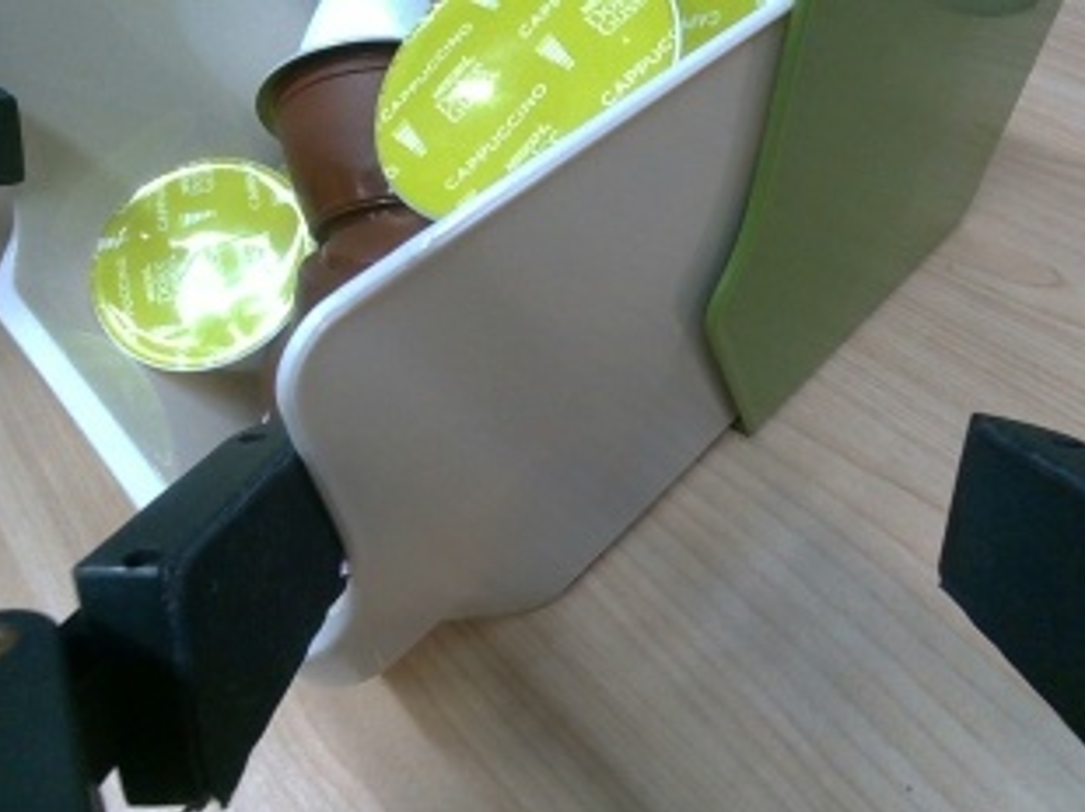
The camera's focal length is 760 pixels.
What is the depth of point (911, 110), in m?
0.15
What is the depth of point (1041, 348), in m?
0.21
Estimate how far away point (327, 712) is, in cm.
16.2
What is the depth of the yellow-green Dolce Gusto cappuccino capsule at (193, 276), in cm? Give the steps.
Real span ~ 5.0 cm
Edge pixels: (168, 370), (226, 161)
Span in pixels = sqrt((226 - 168)**2 + (370 - 161)**2) = 217 px
Distance = focal length * real span / span in pixels = 760 * 5.0 / 217 = 17.5 cm
